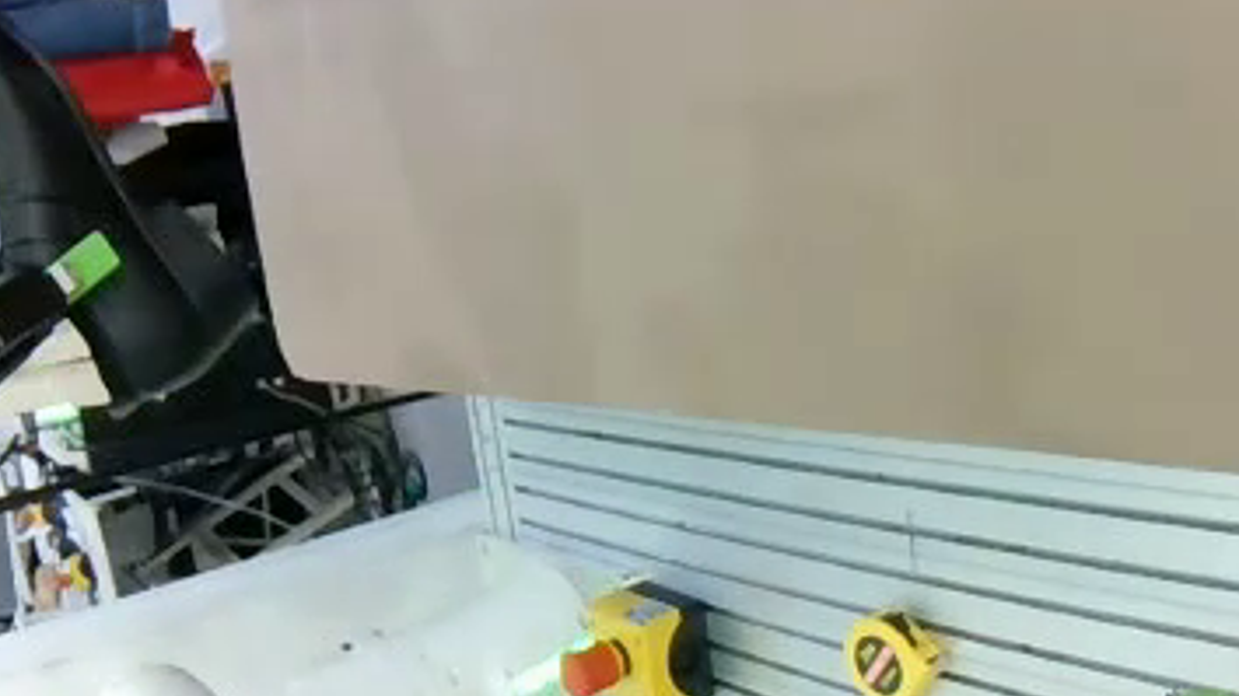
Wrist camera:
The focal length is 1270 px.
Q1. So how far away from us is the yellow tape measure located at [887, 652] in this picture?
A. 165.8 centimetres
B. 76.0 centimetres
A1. B

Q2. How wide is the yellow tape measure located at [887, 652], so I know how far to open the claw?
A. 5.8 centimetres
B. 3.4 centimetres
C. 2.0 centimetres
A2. A

